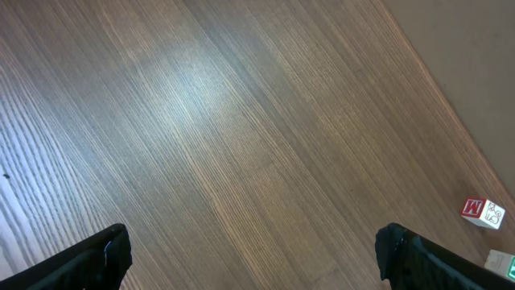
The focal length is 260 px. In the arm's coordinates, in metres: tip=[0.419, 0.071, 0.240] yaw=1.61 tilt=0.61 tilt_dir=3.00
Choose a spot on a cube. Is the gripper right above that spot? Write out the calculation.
Cube: at (481, 212)
Spot straight below the gripper: (232, 199)
Gap right in the picture ≈ 0.333 m
Gap up in the picture ≈ -0.015 m
Picture right, in the arm's axes = (cos(yaw), sin(yaw)) = (cos(1.61), sin(1.61)) = (-0.039, 0.999)
Picture up, in the arm's axes = (-sin(yaw), cos(yaw)) = (-0.999, -0.039)
Move = gap right × picture right + gap up × picture up = 0.333 × (-0.039, 0.999) + (-0.015) × (-0.999, -0.039) = (0.002, 0.333) m
Goal = tip + move = (0.419, 0.071) + (0.002, 0.333) = (0.421, 0.404) m
Length of the move = √(0.002² + 0.333²) = 0.333 m
Lined up (within 0.02 m)? 0.333 ≥ 0.02, so no
